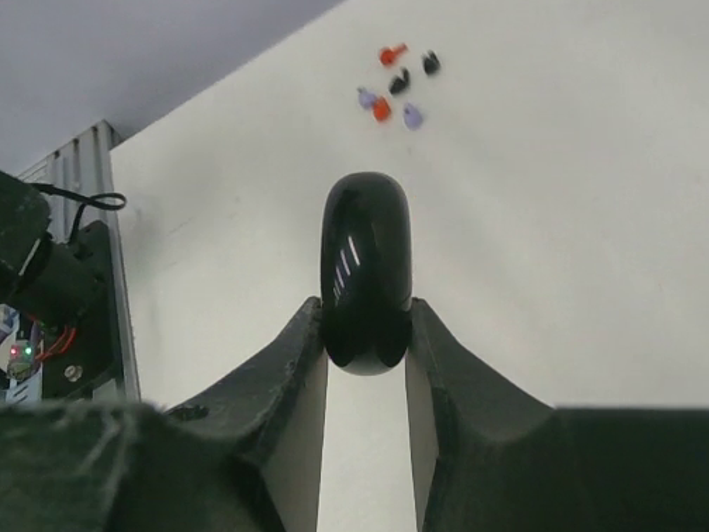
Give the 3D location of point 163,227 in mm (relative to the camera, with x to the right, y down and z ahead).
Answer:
(-180, -37, 521)

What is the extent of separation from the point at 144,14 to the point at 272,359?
0.684 meters

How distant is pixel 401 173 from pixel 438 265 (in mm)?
99

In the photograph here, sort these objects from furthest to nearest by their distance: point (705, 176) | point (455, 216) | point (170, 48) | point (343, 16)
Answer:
1. point (170, 48)
2. point (343, 16)
3. point (455, 216)
4. point (705, 176)

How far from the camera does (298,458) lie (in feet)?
0.287

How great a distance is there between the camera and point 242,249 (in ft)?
1.504

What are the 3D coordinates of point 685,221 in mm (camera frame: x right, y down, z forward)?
(196, -26, 315)

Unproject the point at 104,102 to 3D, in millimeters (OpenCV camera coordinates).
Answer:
(-322, -212, 706)

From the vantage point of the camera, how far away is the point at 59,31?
0.635 metres

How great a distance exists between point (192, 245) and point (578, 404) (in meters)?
0.344

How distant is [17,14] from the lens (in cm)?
60.9

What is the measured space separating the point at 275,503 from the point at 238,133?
53.5cm

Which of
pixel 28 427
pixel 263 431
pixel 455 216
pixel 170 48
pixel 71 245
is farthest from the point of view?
pixel 170 48

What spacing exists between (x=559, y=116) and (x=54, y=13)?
57.1 centimetres

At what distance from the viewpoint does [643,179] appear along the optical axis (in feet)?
1.122

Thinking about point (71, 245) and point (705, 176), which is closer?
point (705, 176)

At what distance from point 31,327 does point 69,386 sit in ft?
0.352

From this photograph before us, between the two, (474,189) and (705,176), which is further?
(474,189)

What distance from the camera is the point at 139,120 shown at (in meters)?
0.739

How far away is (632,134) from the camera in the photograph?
0.365m

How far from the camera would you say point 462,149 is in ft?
1.381

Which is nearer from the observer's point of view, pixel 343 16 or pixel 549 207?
pixel 549 207

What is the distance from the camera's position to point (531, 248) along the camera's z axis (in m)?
0.347
